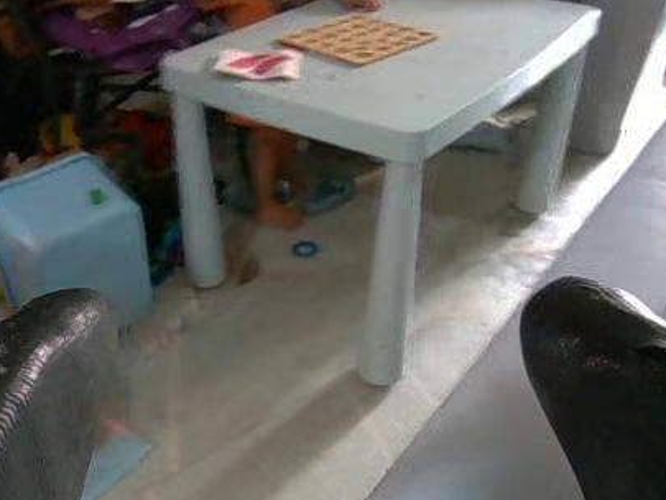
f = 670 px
Along the viewing direction, how far away is point 263,61? Answer: ~1021 millimeters.
Point 199,46 from point 61,185, distance? Answer: ~316 millimeters.
Please report the distance between the lens and point 46,212. Answer: ~987 millimeters.
Measure the straight-line distance from point 263,61 to point 410,377. Answer: ~546 millimeters.
Guess how far point 61,185 is from the lens. Answer: ~1033 millimeters.
How far from the camera would you say point 199,46 is? Answer: ~1103 millimeters.
Tell me how far into the scene point 410,377 sits, measured from the camera. Answer: ~1097 millimeters.
